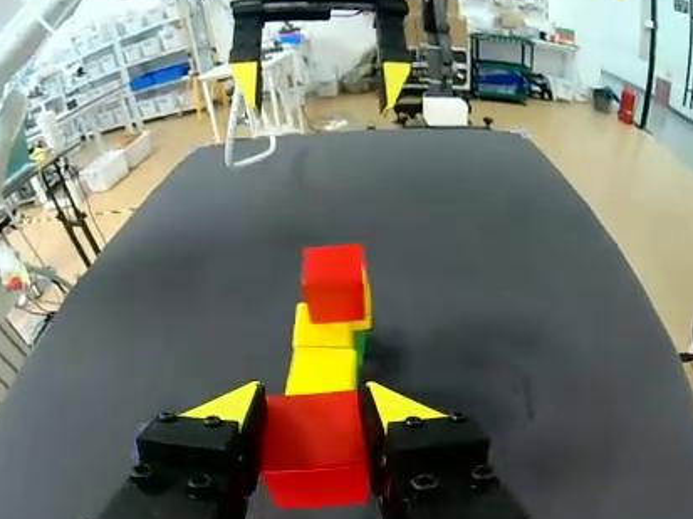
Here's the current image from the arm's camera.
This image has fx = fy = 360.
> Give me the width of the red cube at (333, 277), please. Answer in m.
0.030m
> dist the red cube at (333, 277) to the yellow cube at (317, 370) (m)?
0.045m
